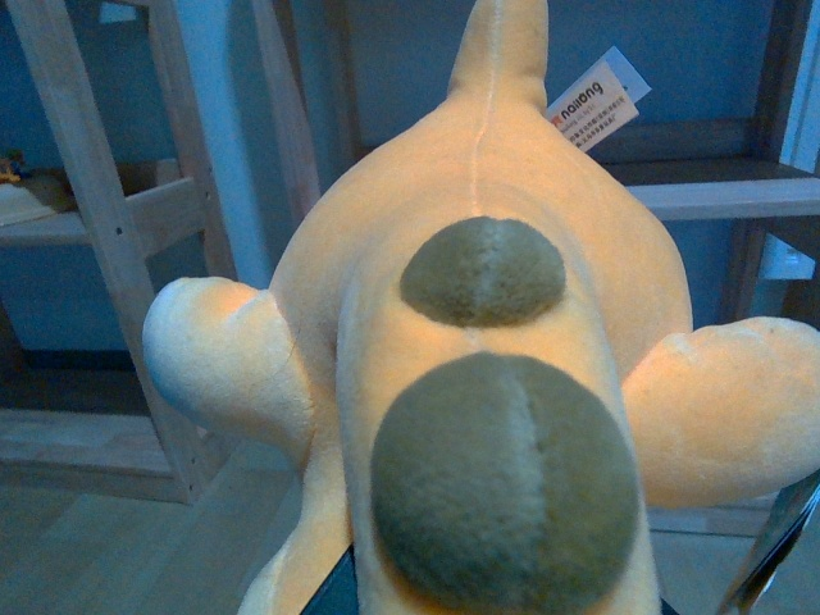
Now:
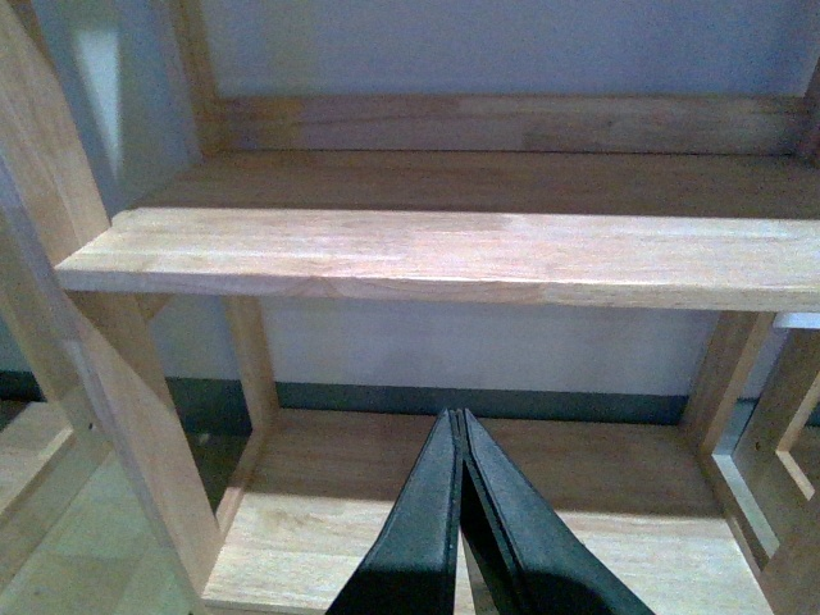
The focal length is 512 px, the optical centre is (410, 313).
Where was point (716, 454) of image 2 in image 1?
out of view
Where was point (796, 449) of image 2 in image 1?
out of view
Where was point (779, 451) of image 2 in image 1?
out of view
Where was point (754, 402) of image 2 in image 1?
out of view
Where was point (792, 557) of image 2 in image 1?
out of view
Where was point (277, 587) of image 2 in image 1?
out of view
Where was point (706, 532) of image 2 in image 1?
out of view
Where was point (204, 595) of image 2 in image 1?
out of view
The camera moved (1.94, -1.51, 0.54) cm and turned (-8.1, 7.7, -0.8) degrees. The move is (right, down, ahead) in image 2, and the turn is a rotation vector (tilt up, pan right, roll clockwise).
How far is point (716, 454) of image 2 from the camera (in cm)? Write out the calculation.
Match in image 1: out of view, so can't triangulate
Depth ≈ 71.5 cm
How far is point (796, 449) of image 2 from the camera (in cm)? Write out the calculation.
Match in image 1: out of view, so can't triangulate
Depth ≈ 66.9 cm
